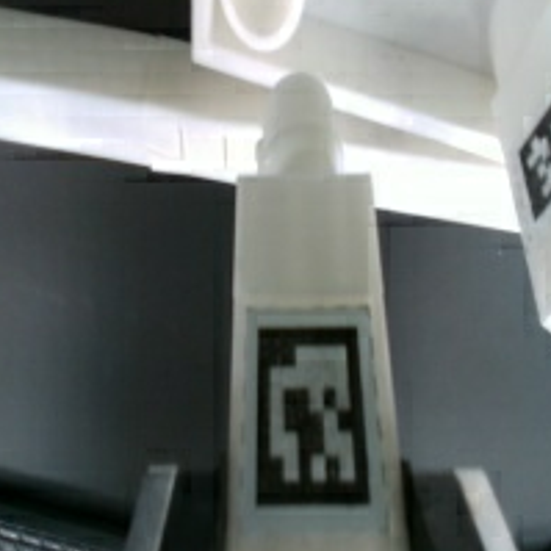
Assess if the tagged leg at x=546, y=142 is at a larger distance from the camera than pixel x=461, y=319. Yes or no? no
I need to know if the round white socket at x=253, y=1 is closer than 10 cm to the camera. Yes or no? no
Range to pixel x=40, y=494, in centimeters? 44.6 cm
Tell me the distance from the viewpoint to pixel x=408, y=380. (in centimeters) 31.3 cm
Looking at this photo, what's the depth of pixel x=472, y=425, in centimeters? 33.0 cm
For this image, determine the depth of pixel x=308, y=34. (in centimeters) 19.9 cm
